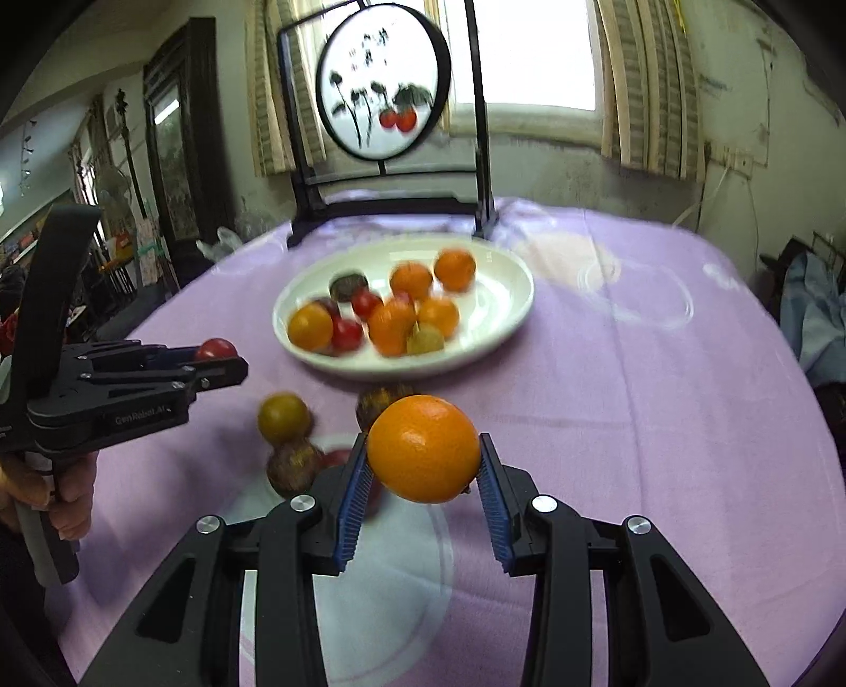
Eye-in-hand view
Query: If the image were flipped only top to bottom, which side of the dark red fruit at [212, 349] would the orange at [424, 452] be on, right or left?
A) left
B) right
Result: B) right
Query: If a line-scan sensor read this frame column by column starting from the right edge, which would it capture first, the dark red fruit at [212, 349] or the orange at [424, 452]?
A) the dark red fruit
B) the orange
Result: B) the orange
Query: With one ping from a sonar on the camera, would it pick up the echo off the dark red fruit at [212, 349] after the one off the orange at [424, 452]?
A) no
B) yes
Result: B) yes
